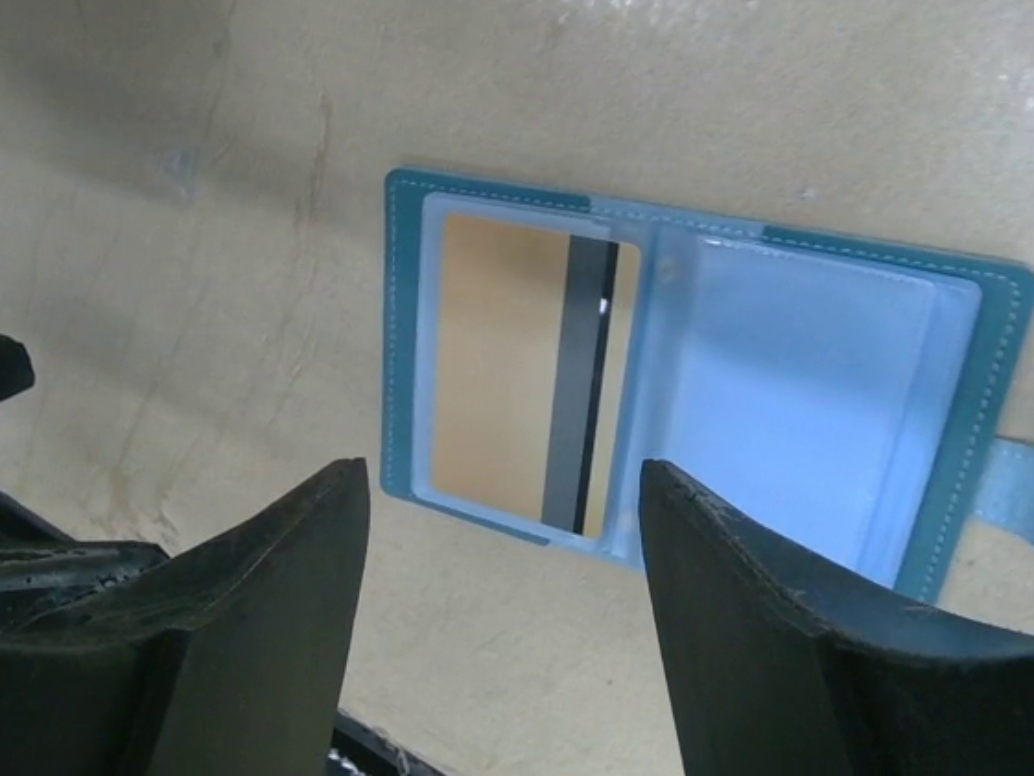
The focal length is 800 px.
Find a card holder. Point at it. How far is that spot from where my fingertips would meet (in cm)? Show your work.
Where the fingertips would meet: at (500, 487), depth ≈ 14.8 cm
Card holder: at (618, 332), depth ≈ 20.7 cm
Ahead = object depth − fingertip depth = 20.7 − 14.8 = 5.9 cm
Right of the fingertips ≈ 3.0 cm
Down from the fingertips ≈ -2.9 cm
Straight-line distance = √(ahead² + right² + down²) = √(5.9² + 3.0² + (-2.9)²) = 7.2 cm
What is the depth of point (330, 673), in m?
0.118
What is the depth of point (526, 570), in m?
0.250
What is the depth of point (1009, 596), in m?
0.193
